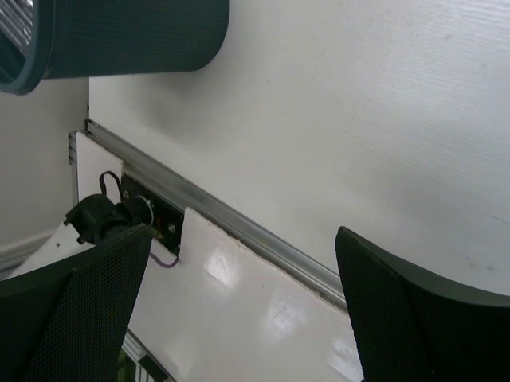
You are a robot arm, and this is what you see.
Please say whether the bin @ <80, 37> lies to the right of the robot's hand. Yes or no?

No.

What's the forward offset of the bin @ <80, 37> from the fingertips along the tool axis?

Roughly 7.8 in.

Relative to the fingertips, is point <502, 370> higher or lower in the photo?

Lower.

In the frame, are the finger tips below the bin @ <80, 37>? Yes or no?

Yes.

